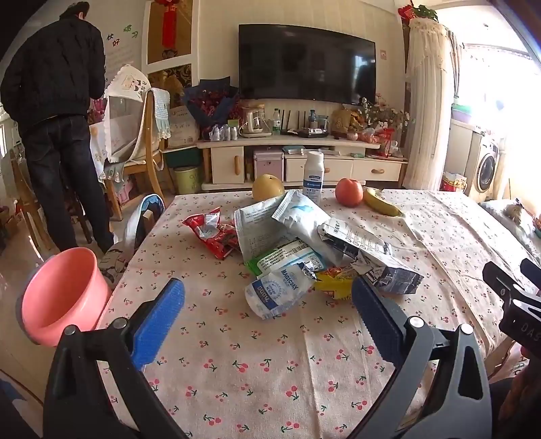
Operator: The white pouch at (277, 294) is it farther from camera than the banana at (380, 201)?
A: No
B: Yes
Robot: A
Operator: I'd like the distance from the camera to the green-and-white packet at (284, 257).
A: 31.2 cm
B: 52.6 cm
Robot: A
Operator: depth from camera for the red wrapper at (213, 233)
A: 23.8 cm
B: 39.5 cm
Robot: B
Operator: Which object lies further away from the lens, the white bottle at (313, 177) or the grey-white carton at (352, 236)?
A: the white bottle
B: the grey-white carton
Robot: A
